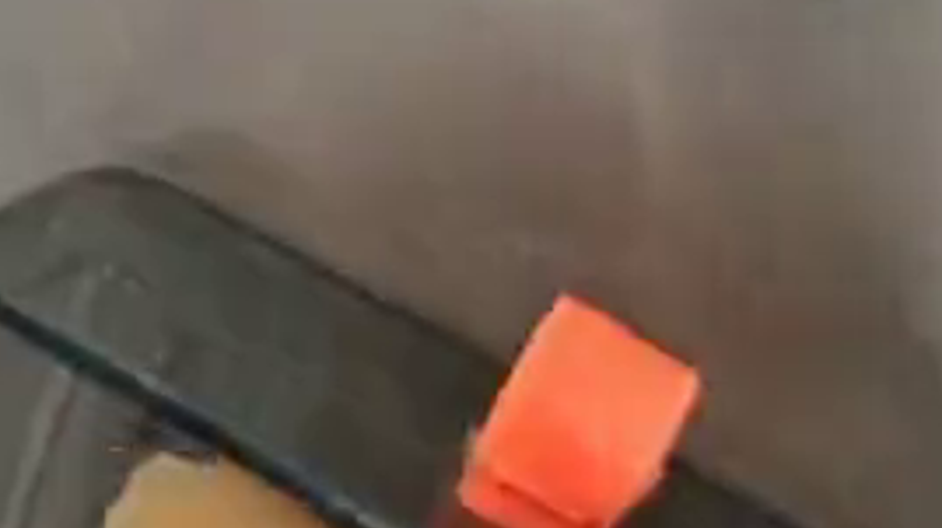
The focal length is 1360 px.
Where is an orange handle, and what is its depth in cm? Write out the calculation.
Location: (579, 424)
Opposite edges: (497, 389), (658, 482)
Size in the image = sqrt((658 - 497)**2 + (482 - 389)**2) = 186 px
Real size ~ 1.6 cm
Distance = focal length * real size / size in the image = 1360 * 1.6 / 186 = 11.7 cm
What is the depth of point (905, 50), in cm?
12.1
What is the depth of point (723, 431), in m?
0.143
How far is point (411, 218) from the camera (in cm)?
14.4
